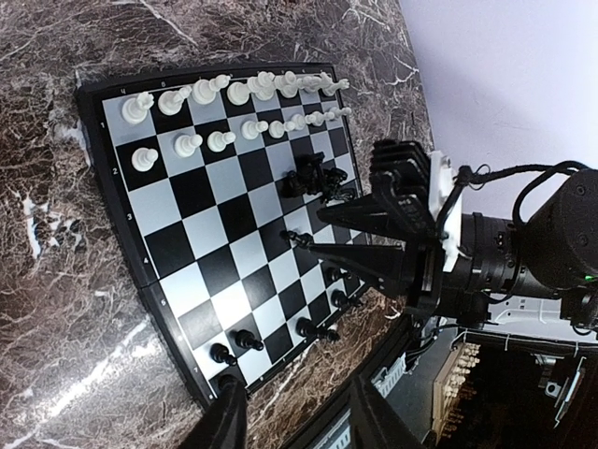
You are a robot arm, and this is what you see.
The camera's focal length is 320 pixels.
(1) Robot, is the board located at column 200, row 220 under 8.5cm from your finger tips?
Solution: Nope
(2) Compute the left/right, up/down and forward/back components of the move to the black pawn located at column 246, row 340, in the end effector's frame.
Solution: Left by 4.0cm, down by 10.4cm, forward by 13.1cm
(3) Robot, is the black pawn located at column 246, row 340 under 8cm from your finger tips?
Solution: Nope
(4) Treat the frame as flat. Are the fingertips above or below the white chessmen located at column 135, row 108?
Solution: Below
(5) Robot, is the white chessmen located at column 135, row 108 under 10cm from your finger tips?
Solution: Nope
